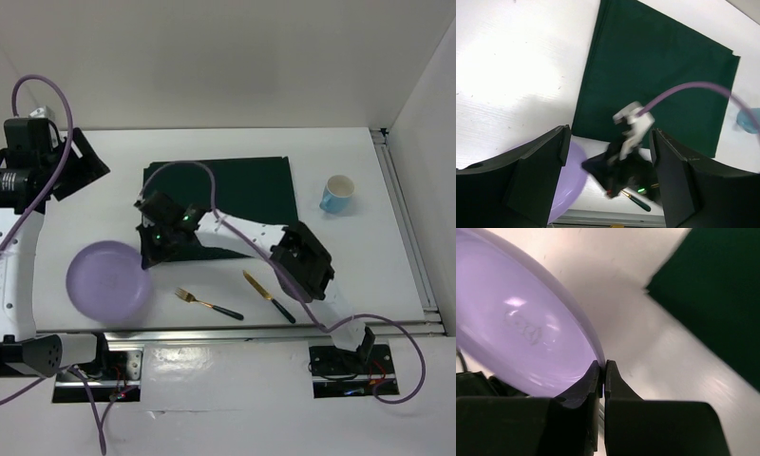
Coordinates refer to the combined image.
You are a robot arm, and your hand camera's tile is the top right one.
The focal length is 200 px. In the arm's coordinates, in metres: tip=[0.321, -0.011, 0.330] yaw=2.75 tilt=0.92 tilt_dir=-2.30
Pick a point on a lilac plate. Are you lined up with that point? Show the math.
Lilac plate: at (572, 173)
Spot straight below the gripper: (557, 112)
Error right in the picture ~ 0.028 m
Error up in the picture ~ -0.136 m
Picture right, in the arm's axes = (cos(yaw), sin(yaw)) = (cos(2.75), sin(2.75)) = (-0.924, 0.382)
Picture up, in the arm's axes = (-sin(yaw), cos(yaw)) = (-0.382, -0.924)
Move = error right * picture right + error up * picture up = 0.028 * (-0.924, 0.382) + (-0.136) * (-0.382, -0.924) = (0.026, 0.136) m
Goal = tip + move = (0.321, -0.011) + (0.026, 0.136) = (0.347, 0.125) m
Length of the move = sqrt(0.026**2 + 0.136**2) = 0.138 m
Lined up (within 0.02 m)? 0.138 >= 0.02, so no
